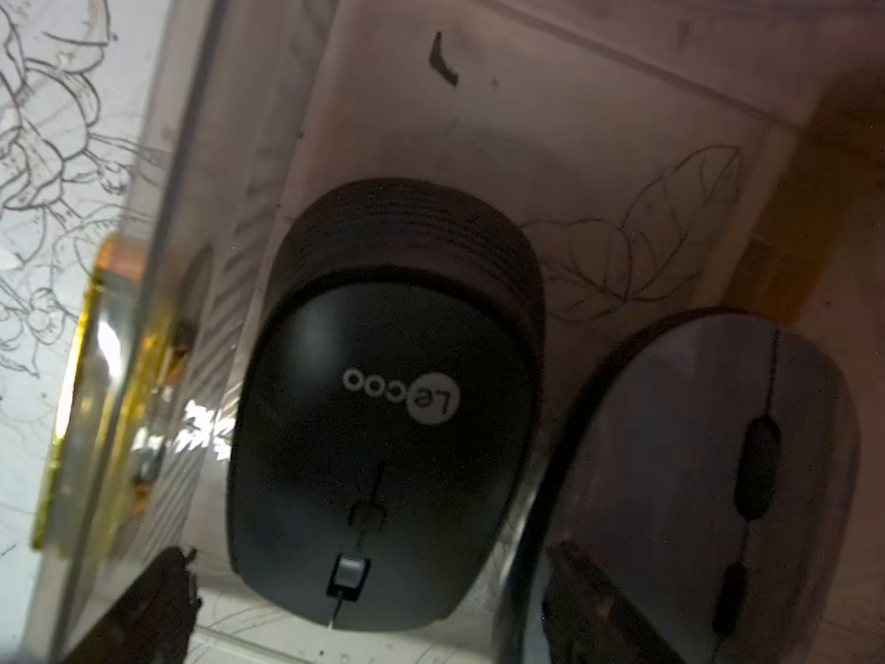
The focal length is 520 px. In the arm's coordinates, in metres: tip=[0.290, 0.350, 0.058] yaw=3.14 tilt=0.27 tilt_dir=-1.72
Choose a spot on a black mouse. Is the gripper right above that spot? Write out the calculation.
Black mouse: pixel (388, 413)
Spot straight below the gripper: (369, 543)
Error right in the picture ≈ 0.004 m
Error up in the picture ≈ 0.027 m
Picture right, in the arm's axes = (cos(yaw), sin(yaw)) = (cos(3.14), sin(3.14)) = (-1.000, 0.002)
Picture up, in the arm's axes = (-sin(yaw), cos(yaw)) = (-0.002, -1.000)
Move = error right * picture right + error up * picture up = 0.004 * (-1.000, 0.002) + 0.027 * (-0.002, -1.000) = (-0.004, -0.027) m
Target = tip + move = (0.290, 0.350) + (-0.004, -0.027) = (0.286, 0.323) m
Length of the move = sqrt((-0.004)^2 + (-0.027)^2) = 0.027 m
Lined up (within 0.02 m)? 0.027 >= 0.02, so no
